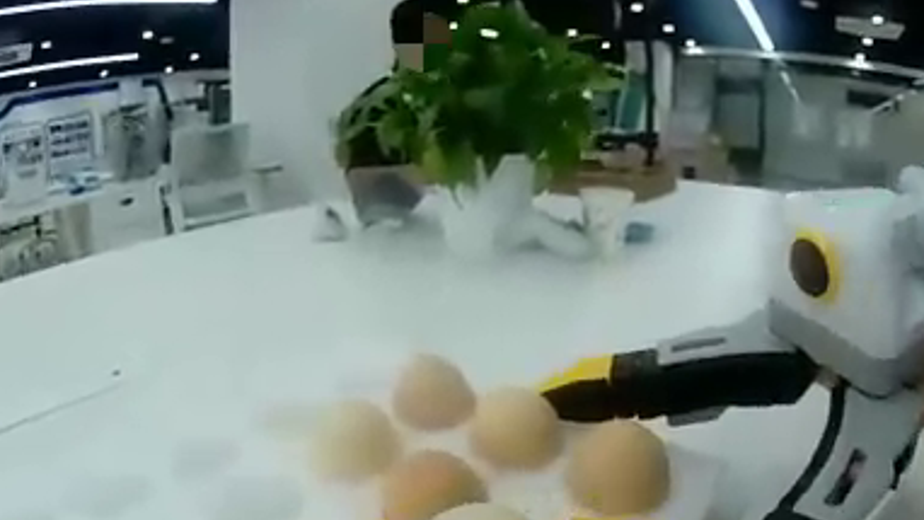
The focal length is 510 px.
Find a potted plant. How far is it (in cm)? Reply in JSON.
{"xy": [492, 122], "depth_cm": 60.6}
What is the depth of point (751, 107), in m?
5.187
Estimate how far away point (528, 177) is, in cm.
69.9
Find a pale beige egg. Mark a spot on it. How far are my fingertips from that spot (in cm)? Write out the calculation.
Where the fingertips would meet: pixel (458, 486), depth ≈ 12.4 cm
Pale beige egg: pixel (514, 426), depth ≈ 21.4 cm
Ahead = object depth - fingertip depth = 21.4 - 12.4 = 9.0 cm
Right of the fingertips ≈ 2.2 cm
Down from the fingertips ≈ 0.9 cm
Straight-line distance = √(ahead² + right² + down²) = √(9.0² + 2.2² + 0.9²) = 9.3 cm
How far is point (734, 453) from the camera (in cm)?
25.2
